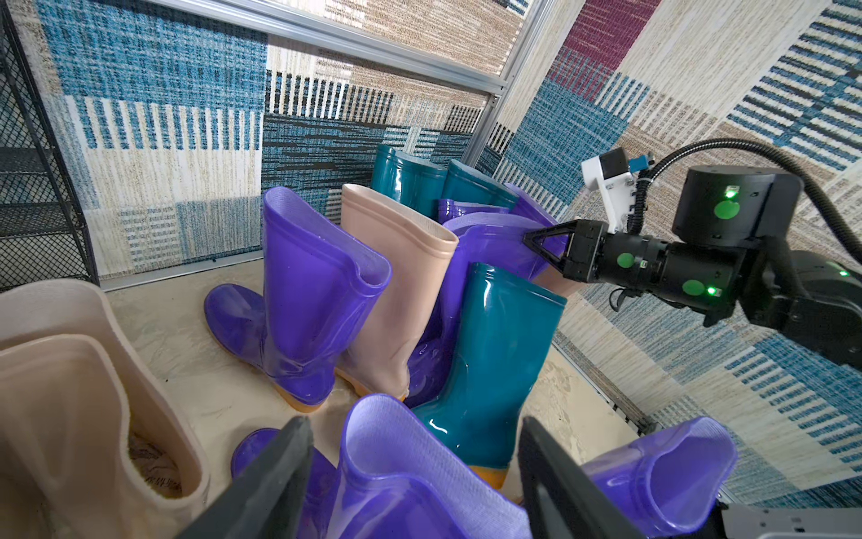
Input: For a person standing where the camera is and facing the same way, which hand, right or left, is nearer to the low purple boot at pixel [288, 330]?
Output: Left.
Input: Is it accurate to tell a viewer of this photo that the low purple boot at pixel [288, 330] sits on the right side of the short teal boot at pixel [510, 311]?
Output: No.
